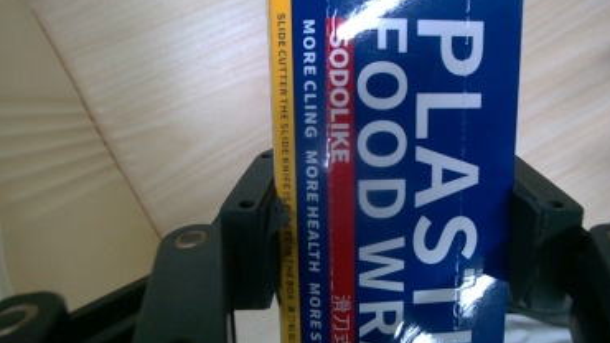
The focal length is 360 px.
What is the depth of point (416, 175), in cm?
8.0
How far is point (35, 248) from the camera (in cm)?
13.4
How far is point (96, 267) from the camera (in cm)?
16.9
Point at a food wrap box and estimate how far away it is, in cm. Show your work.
Location: (394, 23)
Edges: (276, 150), (513, 150)
Apparent size = 513 - 276 = 237 px
Real size ≈ 5.3 cm
Depth = focal length · real size / apparent size = 360 · 5.3 / 237 = 8.1 cm
